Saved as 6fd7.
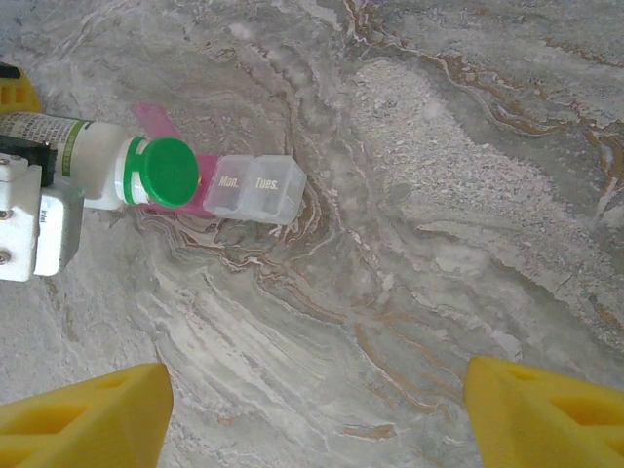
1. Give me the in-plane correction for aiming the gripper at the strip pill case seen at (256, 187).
Left: 3.4 cm / up: 0.1 cm.
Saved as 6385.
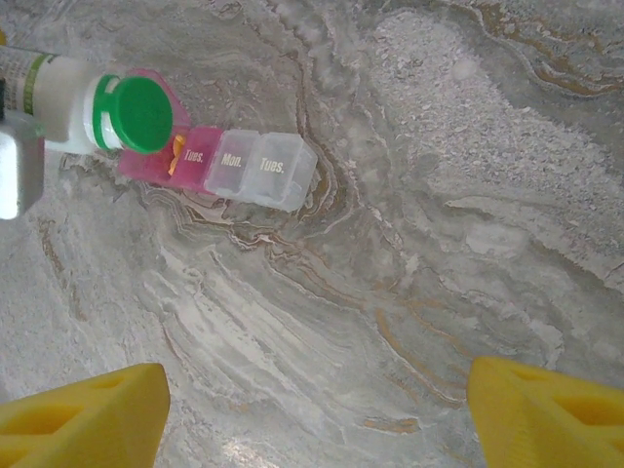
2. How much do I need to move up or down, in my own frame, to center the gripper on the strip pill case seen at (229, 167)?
Up: 1.4 cm.
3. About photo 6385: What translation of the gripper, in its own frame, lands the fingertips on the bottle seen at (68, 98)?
Left: 12.3 cm / up: 5.3 cm / forward: 13.1 cm.
